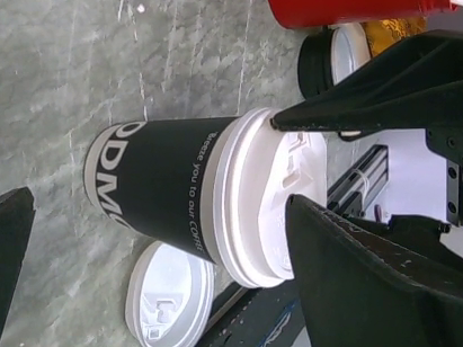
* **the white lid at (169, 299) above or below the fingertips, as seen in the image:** below
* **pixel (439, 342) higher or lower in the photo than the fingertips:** lower
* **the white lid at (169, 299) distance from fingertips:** 206 mm
